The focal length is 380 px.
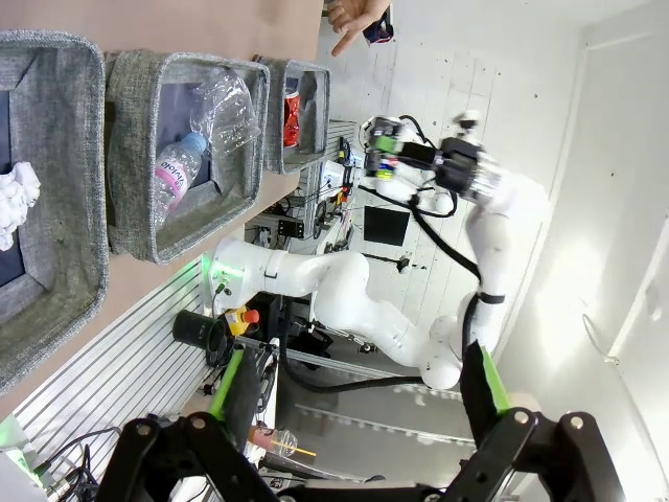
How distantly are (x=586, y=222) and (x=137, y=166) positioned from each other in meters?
3.141

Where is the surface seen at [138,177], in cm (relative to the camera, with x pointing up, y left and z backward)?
(7.5, 18.9, -32.0)

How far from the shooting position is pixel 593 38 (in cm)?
255.8

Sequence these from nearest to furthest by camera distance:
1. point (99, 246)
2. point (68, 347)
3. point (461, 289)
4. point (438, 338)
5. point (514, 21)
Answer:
1. point (99, 246)
2. point (68, 347)
3. point (438, 338)
4. point (514, 21)
5. point (461, 289)

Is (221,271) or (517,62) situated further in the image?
(517,62)

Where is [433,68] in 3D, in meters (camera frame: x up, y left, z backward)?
(1.793, -0.903, -3.237)

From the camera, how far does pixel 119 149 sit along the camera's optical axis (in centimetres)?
31.6

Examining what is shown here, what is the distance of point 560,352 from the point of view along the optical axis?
254.9 centimetres

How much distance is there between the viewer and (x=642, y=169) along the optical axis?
6.082 feet

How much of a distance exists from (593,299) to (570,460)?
9.231 feet

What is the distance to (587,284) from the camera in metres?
2.394

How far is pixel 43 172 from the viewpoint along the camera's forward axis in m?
0.250

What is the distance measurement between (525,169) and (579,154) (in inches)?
23.44

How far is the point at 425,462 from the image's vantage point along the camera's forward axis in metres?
2.850

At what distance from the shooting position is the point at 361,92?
347.9cm

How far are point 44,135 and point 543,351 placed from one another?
3.465 meters

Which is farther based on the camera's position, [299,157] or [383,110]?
[383,110]

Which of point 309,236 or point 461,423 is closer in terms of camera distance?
point 309,236

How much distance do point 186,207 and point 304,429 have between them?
9.760 feet

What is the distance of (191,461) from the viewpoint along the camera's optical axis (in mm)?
91

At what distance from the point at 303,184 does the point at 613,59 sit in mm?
2778

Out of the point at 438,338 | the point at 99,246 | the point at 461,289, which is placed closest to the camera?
the point at 99,246

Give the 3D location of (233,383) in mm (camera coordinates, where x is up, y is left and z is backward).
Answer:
(-42, 35, -118)
